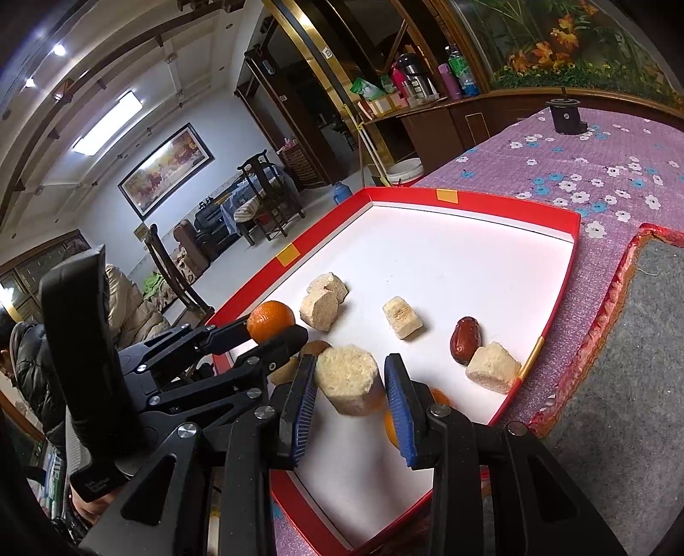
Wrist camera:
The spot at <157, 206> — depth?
3.757 metres

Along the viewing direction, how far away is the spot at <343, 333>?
0.192 metres

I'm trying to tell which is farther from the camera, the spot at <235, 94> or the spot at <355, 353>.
the spot at <235, 94>

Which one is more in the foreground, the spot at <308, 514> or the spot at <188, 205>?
the spot at <308, 514>

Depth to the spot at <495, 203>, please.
0.197 metres

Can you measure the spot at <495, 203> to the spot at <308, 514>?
0.261 metres

